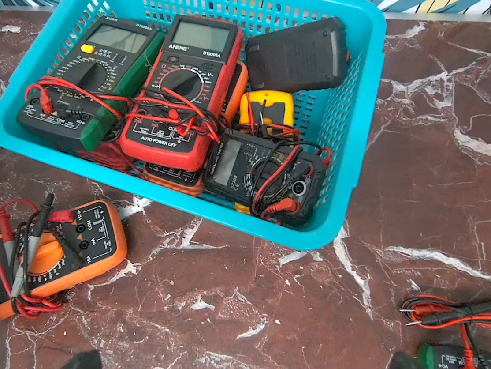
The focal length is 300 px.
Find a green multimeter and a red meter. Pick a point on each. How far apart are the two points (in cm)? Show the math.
Green multimeter: pixel (107, 65), depth ≈ 31.9 cm
Red meter: pixel (192, 71), depth ≈ 33.1 cm
Offset in the image plane ≈ 9.0 cm
Depth offset = 33.1 - 31.9 = 1.2 cm
Total distance = √(offset in the image plane² + depth offset²) = √(9.0² + 1.2²) = 9.1 cm
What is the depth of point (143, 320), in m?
0.329
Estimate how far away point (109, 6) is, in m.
0.386
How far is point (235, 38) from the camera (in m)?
0.352
